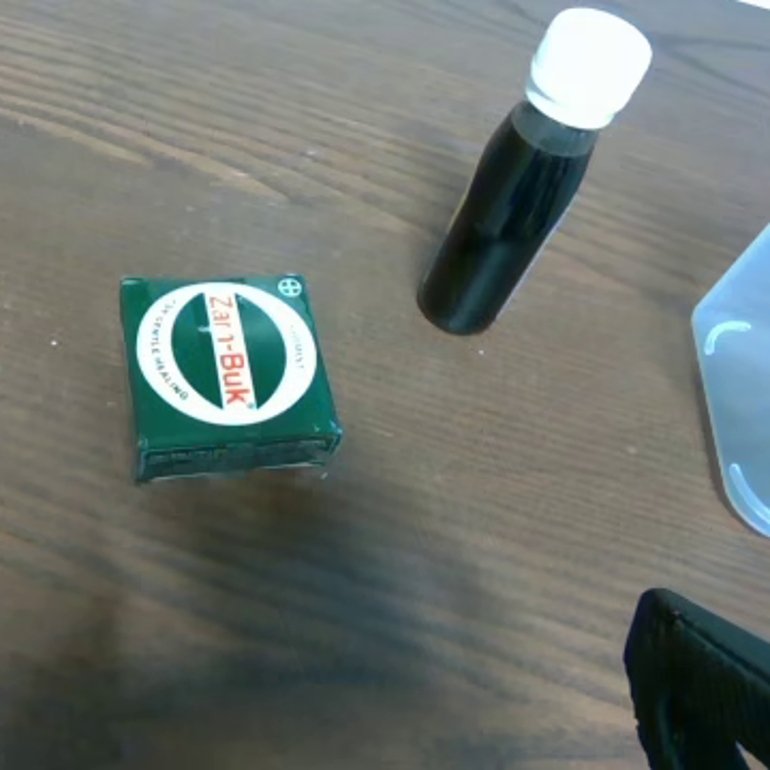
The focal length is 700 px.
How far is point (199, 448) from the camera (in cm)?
20.2
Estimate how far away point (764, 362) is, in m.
0.258
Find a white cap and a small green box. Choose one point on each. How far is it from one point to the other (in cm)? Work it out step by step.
White cap: at (593, 54), depth ≈ 19.4 cm
Small green box: at (232, 403), depth ≈ 20.7 cm
Offset in the image plane ≈ 14.2 cm
Depth offset = 20.7 − 19.4 = 1.3 cm
Straight-line distance = √(offset in the image plane² + depth offset²) = √(14.2² + 1.3²) = 14.3 cm
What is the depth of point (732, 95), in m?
0.423
